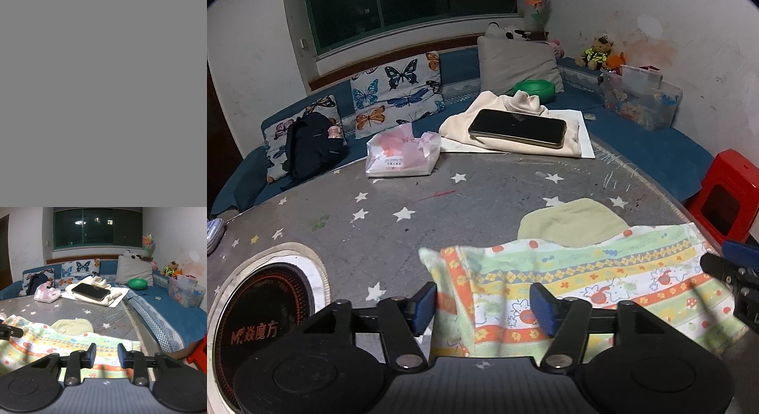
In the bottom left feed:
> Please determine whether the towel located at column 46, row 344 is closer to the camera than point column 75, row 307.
Yes
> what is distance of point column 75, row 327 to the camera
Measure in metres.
Point column 75, row 327 is at a depth of 0.287 m.
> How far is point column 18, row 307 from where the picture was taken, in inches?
The depth of point column 18, row 307 is 17.2 in.
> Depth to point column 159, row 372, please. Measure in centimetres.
Point column 159, row 372 is at a depth of 6.1 cm.
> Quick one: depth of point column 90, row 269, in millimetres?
The depth of point column 90, row 269 is 1712 mm.
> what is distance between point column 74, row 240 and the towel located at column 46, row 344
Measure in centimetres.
The direct distance between point column 74, row 240 and the towel located at column 46, row 344 works out to 264.6 cm.
